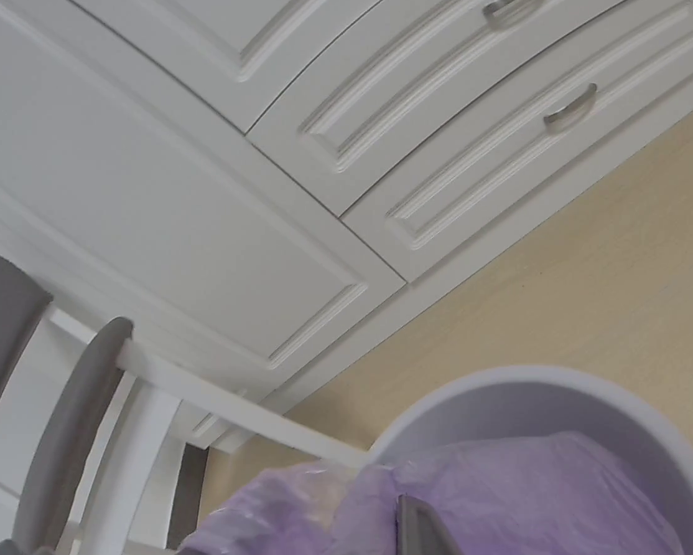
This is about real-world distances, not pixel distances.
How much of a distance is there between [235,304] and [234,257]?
98 millimetres

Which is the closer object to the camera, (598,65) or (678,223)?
(678,223)

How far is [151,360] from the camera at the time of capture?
26.4 cm

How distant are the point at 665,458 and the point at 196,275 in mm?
624

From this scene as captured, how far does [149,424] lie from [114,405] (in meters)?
0.04

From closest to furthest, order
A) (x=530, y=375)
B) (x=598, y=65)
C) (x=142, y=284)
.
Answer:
1. (x=530, y=375)
2. (x=598, y=65)
3. (x=142, y=284)

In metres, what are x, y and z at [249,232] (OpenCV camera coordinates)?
(-0.154, -0.074, 0.518)

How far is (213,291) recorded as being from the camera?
574 mm

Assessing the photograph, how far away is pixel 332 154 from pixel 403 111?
115 millimetres

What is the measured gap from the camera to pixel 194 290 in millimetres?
570

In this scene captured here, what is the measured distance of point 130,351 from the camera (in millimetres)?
255

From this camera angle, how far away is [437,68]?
394mm

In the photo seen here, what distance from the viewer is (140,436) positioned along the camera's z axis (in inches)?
9.43

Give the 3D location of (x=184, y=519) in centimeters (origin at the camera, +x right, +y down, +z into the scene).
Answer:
(-55.3, 74.1, 80.9)

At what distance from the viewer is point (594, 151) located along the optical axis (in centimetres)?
45.3

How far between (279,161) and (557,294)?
0.45 meters

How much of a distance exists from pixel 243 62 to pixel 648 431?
52.7cm

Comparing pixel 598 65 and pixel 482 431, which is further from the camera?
pixel 598 65

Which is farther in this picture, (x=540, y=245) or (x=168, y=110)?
(x=540, y=245)

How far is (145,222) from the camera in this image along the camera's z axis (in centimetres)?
49.4

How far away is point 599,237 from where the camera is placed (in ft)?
1.38

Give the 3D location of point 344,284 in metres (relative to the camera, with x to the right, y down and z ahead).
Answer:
(-0.003, 0.012, 0.583)

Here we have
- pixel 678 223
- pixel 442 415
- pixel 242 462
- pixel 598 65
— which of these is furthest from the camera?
pixel 242 462
